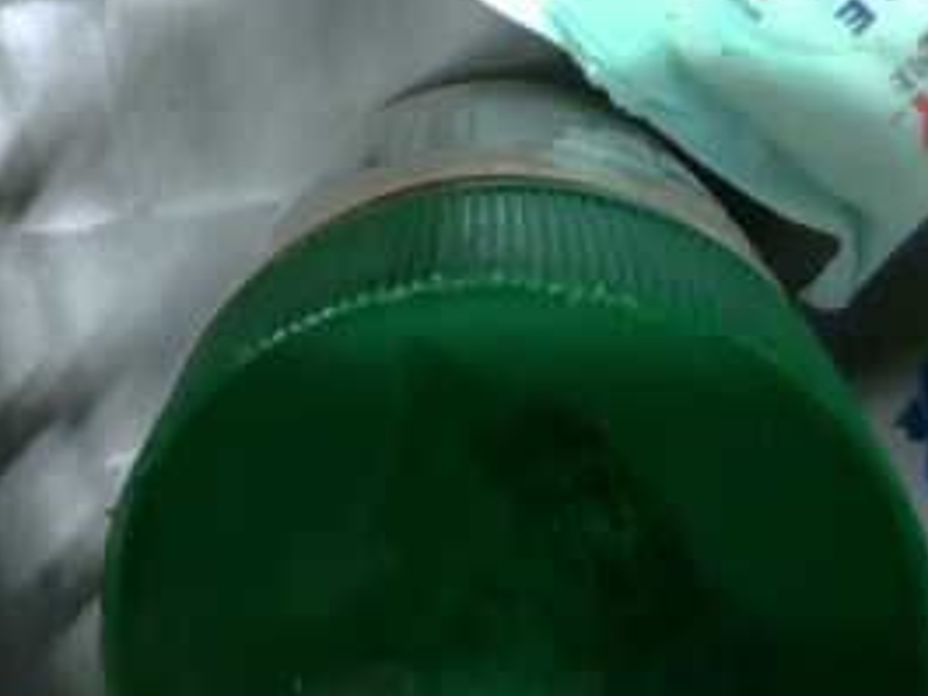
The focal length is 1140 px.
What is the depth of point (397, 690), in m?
0.091
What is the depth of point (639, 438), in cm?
8.2
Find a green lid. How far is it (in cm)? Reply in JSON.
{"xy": [527, 638], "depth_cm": 8.8}
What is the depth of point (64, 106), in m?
0.166
